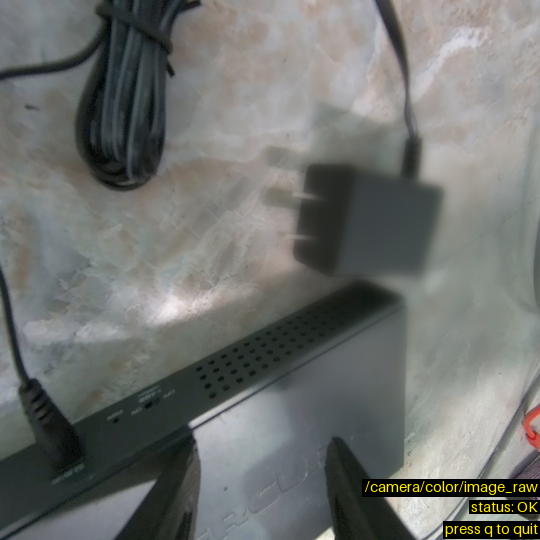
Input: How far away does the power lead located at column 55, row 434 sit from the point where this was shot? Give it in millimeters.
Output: 82mm
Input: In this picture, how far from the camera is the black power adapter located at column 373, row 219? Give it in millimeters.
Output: 103mm
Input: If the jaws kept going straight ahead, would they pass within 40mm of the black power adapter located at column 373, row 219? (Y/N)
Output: N
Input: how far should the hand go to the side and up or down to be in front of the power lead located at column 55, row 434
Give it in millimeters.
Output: left 55mm, then up 15mm
